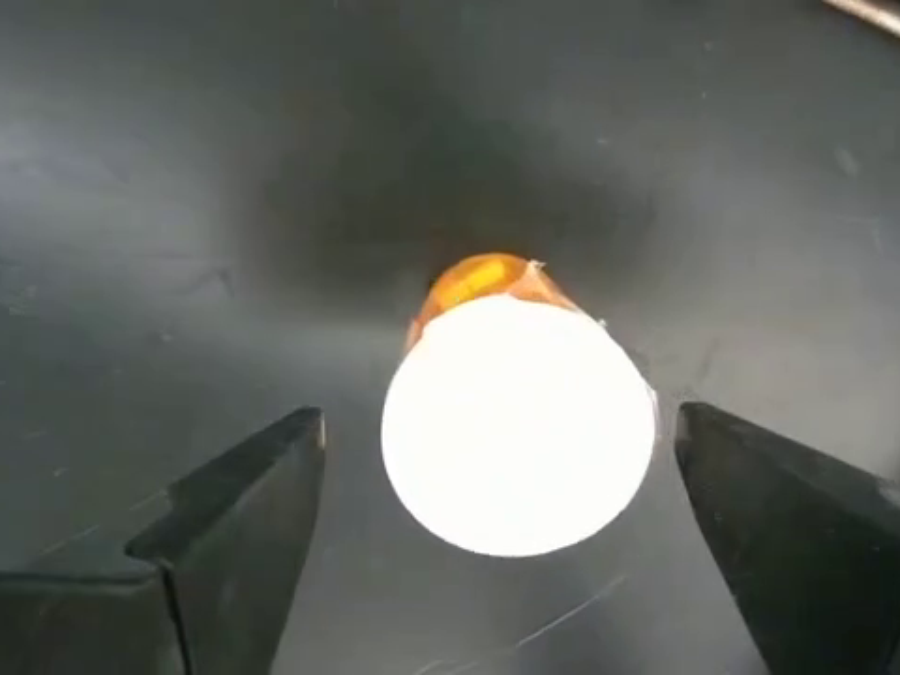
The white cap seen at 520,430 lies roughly 0.8 centimeters from the fingertips.
